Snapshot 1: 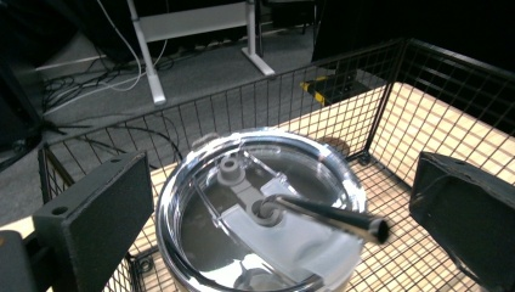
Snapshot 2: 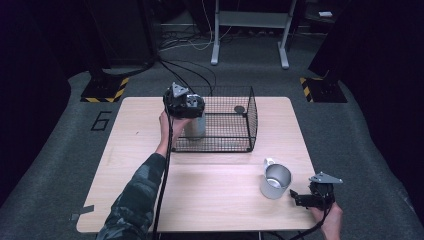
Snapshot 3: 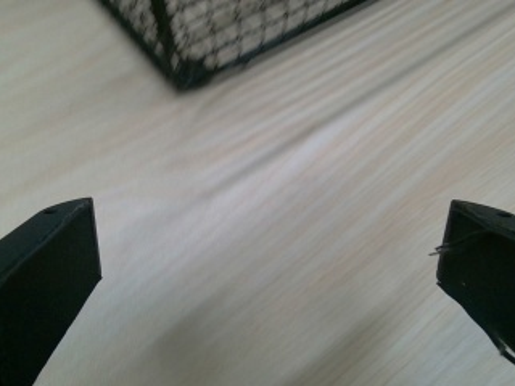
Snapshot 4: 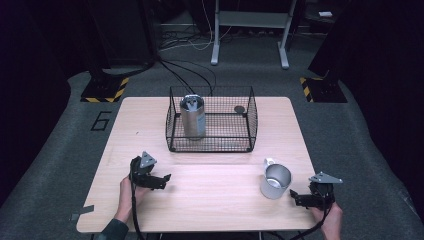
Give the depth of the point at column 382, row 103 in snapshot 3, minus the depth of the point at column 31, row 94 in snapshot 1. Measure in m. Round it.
-1.1
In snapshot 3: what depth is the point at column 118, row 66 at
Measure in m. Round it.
0.2
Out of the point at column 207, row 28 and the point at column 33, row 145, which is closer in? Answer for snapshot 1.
point at column 33, row 145
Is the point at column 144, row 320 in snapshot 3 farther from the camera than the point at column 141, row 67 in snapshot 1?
No.
